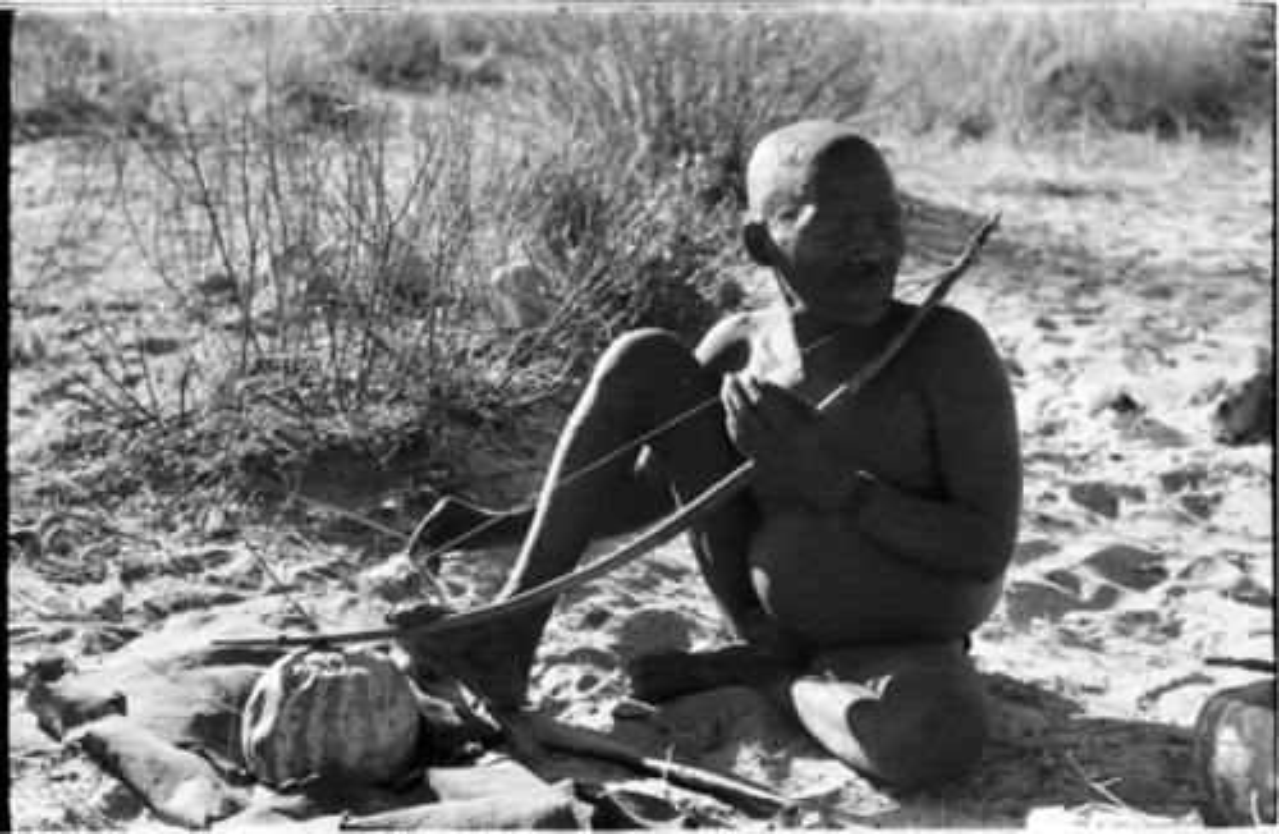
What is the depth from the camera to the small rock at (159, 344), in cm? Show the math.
Opposite edges: (136, 345), (181, 345)
Real span parallel to the image plane ≈ 11.8 cm
Apparent span = 181 - 136 = 45 px
Focal length ≈ 2160 px
Distance from the camera = focal length * real span / apparent span = 2160 * 11.8 / 45 = 566.4 cm
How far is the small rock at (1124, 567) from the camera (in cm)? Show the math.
Opposite edges: (1090, 554), (1165, 578)
Real span parallel to the image plane ≈ 18.3 cm
Apparent span = sqrt((1165 - 1090)^2 + (578 - 554)^2) = 79 px
Distance from the camera = focal length * real span / apparent span = 2160 * 18.3 / 79 = 500.4 cm
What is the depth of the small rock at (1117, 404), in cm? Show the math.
Opposite edges: (1089, 405), (1143, 407)
Real span parallel to the image plane ≈ 14.8 cm
Apparent span = sqrt((1143 - 1089)^2 + (407 - 405)^2) = 54 px
Distance from the camera = focal length * real span / apparent span = 2160 * 14.8 / 54 = 592.0 cm
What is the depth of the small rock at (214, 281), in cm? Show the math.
Opposite edges: (198, 288), (235, 281)
Real span parallel to the image plane ≈ 10.5 cm
Apparent span = sqrt((235 - 198)^2 + (288 - 281)^2) = 38 px
Distance from the camera = focal length * real span / apparent span = 2160 * 10.5 / 38 = 596.8 cm
